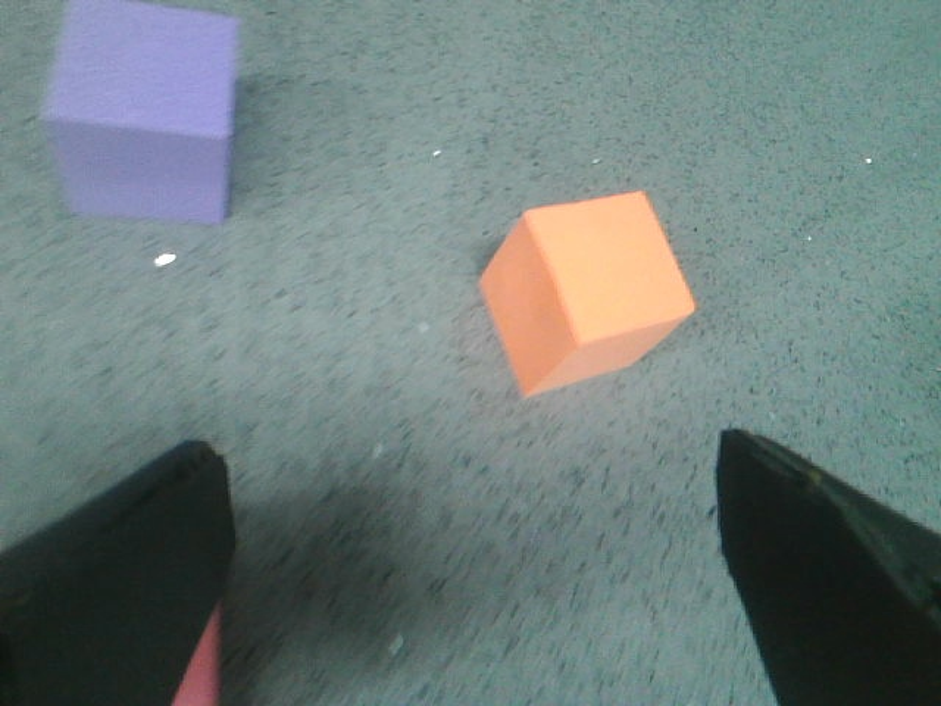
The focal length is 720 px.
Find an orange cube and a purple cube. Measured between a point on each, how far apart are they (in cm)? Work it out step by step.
Orange cube: at (582, 287), depth ≈ 28.2 cm
Purple cube: at (138, 109), depth ≈ 25.7 cm
Gap across the image ≈ 17.3 cm
Depth gap = 28.2 - 25.7 = 2.5 cm
Distance = sqrt(gap across the image^2 + depth gap^2) = sqrt(17.3^2 + 2.5^2) = 17.5 cm
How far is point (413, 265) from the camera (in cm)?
33.5
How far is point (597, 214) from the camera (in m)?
0.301
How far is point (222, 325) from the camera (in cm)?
29.5
